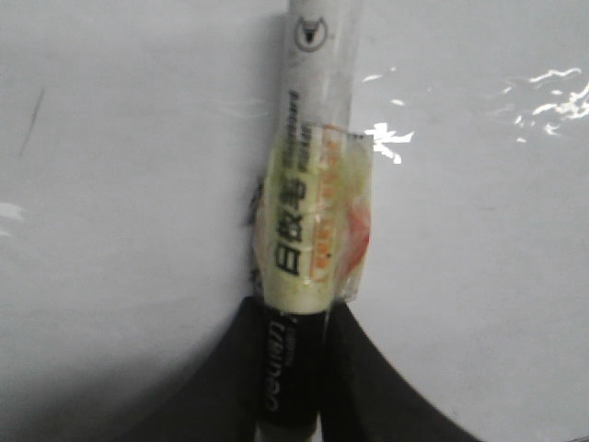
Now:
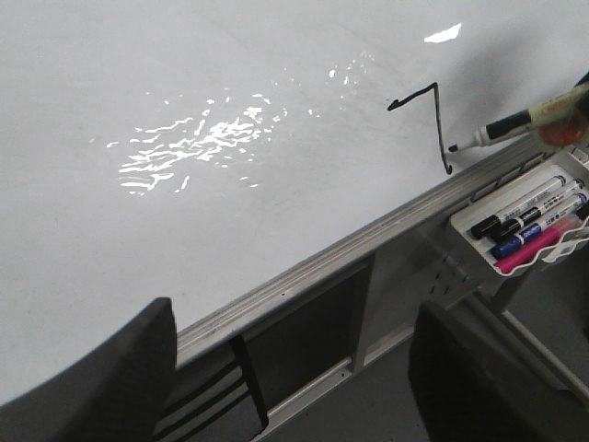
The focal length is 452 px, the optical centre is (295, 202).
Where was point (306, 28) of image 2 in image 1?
out of view
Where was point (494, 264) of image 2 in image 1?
out of view
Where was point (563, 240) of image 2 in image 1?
out of view
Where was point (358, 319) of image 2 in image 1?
out of view
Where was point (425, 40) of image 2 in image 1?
out of view
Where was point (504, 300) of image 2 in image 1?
out of view
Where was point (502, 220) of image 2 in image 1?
out of view
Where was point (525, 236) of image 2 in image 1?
out of view
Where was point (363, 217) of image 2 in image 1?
out of view
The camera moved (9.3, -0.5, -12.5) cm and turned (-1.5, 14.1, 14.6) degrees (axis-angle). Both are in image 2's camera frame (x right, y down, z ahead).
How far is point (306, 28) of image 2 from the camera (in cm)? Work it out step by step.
Match in image 1: out of view, so can't triangulate
Estimated depth ≈ 28.8 cm
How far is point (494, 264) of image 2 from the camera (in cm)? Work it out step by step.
Match in image 1: out of view, so can't triangulate
Estimated depth ≈ 48.0 cm
